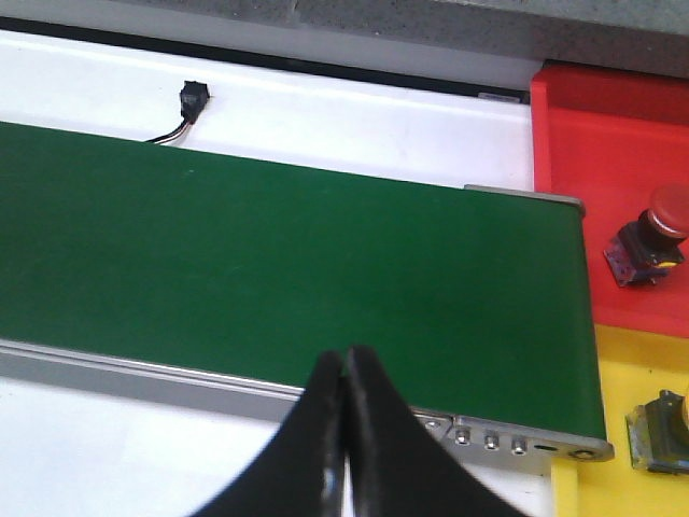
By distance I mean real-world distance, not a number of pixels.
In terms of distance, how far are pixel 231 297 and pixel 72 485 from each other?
0.468 ft

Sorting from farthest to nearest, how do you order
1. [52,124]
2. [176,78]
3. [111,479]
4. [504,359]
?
[176,78] → [52,124] → [111,479] → [504,359]

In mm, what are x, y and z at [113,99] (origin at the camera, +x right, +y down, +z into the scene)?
(-205, -131, 480)

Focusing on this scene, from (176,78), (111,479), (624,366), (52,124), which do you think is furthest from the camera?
(176,78)

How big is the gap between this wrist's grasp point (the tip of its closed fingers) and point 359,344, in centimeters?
17.1

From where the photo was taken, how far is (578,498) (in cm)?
31.1

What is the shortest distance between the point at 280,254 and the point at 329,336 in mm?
60

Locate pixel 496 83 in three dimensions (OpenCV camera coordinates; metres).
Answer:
(0.144, -0.150, 0.494)

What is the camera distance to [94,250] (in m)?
0.312

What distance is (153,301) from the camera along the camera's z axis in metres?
0.296

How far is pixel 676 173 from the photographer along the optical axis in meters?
0.454

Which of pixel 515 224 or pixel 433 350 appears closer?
pixel 433 350

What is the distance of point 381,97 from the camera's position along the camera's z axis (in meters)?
0.495

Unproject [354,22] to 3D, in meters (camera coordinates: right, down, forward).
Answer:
(0.011, -0.188, 0.448)

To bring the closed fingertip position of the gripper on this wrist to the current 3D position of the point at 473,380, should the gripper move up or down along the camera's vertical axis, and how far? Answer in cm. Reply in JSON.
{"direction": "down", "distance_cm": 3.8}

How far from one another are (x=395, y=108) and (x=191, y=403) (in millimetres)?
311

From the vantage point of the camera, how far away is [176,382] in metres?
0.284

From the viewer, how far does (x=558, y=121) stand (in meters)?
0.482

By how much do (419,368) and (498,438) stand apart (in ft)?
0.169

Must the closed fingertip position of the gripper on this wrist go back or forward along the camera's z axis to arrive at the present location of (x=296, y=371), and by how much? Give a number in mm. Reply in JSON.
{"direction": "forward", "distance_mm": 160}

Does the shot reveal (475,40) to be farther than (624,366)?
Yes

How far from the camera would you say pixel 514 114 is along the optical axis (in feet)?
1.602

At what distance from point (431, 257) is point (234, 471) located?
17.2 cm

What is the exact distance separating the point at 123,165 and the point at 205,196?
0.061m

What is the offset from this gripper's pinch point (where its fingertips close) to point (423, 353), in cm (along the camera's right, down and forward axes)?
(4.1, 2.6, 16.8)

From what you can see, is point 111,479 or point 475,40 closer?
point 111,479

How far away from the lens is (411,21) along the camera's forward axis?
1.435ft
